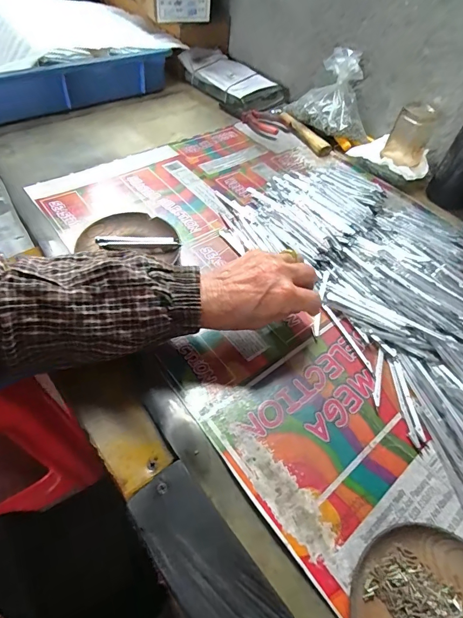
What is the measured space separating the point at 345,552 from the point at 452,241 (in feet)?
1.29

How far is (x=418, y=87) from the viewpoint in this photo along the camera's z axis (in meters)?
0.55

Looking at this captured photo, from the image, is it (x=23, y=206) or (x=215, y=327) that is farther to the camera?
(x=23, y=206)

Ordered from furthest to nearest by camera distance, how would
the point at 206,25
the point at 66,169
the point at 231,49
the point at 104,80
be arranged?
the point at 231,49, the point at 206,25, the point at 104,80, the point at 66,169

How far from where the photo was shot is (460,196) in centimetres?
53.9

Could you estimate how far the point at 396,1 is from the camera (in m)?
0.50

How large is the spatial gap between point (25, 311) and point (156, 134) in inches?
17.55

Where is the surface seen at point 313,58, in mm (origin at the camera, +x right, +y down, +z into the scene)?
(147, -450, 630)

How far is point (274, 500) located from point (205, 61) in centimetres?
78.3

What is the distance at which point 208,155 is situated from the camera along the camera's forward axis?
1.879ft

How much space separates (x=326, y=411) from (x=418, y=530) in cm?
10.4

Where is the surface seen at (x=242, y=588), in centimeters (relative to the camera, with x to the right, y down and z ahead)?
(0.7, 18.1, 24.5)

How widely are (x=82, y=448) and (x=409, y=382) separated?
1.821 ft

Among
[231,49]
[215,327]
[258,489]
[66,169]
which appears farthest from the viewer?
[231,49]

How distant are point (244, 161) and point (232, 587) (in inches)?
21.01

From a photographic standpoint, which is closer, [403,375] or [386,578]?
[386,578]

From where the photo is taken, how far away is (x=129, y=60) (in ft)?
1.97

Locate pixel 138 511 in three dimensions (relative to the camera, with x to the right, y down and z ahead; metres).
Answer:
(-0.067, 0.143, 0.264)

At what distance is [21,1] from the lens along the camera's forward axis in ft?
2.26

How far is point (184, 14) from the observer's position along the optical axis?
0.65m

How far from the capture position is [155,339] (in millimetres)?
300

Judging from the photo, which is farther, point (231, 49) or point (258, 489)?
point (231, 49)

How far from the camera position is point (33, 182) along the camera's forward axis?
48.6 centimetres
